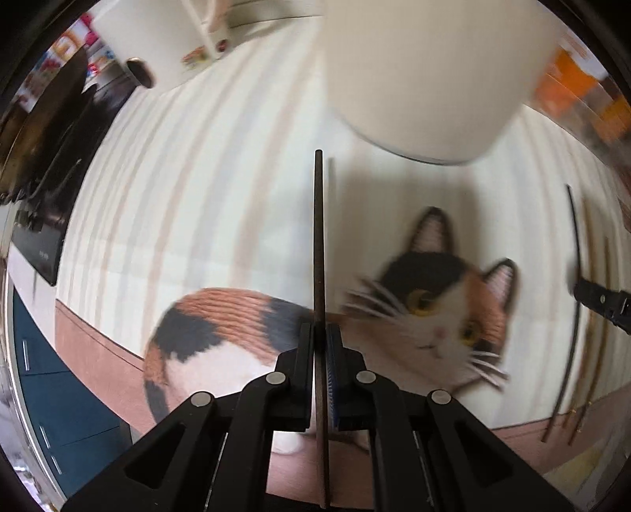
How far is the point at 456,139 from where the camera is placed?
0.426 feet

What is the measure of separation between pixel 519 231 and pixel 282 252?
6.76 inches

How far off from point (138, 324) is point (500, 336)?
26.8 centimetres

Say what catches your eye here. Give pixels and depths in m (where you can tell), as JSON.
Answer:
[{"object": "brown tabletop", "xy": [98, 354]}, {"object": "white cup", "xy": [434, 79]}, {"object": "striped placemat", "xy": [196, 196], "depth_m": 0.162}, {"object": "dark chopstick", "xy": [318, 236], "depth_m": 0.139}]

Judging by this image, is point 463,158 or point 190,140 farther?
point 190,140

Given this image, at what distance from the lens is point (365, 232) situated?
0.145 metres

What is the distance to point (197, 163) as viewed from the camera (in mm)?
168

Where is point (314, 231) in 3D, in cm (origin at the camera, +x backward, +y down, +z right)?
(-14.1, -2.1, -0.2)

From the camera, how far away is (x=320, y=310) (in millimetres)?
128

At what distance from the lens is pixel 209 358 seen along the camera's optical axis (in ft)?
0.447

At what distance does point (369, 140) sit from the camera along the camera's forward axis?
15.2 centimetres

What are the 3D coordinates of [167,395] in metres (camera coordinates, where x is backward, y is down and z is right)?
(-0.134, 0.094, -0.111)

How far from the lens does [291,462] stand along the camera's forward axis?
0.121 m

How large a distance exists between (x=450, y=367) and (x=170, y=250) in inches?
8.24

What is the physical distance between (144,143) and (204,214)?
141 mm

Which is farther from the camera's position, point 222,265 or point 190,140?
point 190,140

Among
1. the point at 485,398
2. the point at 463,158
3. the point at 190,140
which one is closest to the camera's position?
the point at 485,398

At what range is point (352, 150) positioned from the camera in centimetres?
15.3
